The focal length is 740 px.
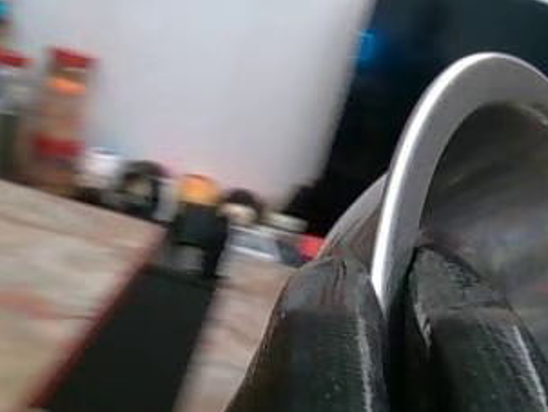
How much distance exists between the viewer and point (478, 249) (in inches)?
7.16

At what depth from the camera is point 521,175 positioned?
0.18 m

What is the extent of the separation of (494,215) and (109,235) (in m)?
0.76

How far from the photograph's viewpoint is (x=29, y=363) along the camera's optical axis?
1.664 feet

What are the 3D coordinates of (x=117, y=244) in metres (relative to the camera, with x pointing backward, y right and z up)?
(-0.870, -0.182, -0.046)

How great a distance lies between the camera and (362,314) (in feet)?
0.24

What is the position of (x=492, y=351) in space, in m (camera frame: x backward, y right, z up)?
(-0.067, 0.020, -0.014)

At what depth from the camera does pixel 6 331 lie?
21.58 inches

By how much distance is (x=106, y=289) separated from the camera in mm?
723

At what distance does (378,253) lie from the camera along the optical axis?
0.09 metres

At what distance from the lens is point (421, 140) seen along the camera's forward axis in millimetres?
103

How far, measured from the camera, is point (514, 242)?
0.18m

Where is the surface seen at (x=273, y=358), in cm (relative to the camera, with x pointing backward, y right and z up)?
(-6.9, 0.0, -1.4)
